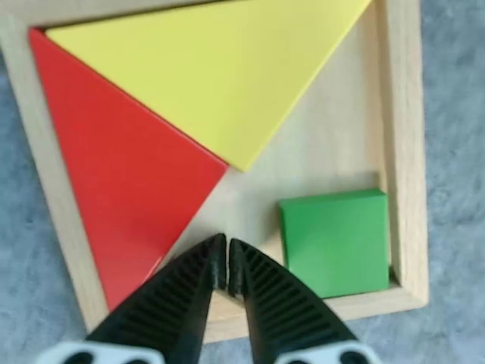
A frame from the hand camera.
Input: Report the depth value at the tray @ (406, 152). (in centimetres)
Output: Depth: 11.0 cm.
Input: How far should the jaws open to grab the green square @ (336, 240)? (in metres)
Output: About 0.036 m across.
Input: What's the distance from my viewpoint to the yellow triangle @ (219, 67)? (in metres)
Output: It's about 0.100 m away.
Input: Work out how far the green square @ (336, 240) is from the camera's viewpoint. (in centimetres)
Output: Roughly 11.4 cm from the viewpoint.
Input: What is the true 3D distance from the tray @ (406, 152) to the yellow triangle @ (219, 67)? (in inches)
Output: ~2.5 in
